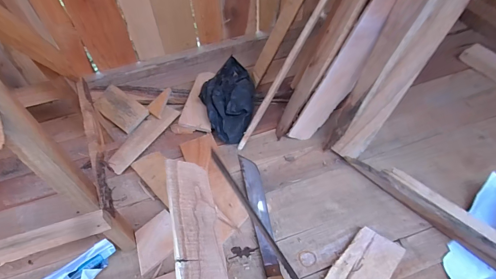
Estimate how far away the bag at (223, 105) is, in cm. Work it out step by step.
Edges: (231, 55), (231, 144)
Real span ≈ 25.5 cm
Span in the image = 144 − 55 = 89 px
Focal length ≈ 300 px
Depth = focal length × real span ÷ span in the image = 300 × 25.5 ÷ 89 = 86.0 cm
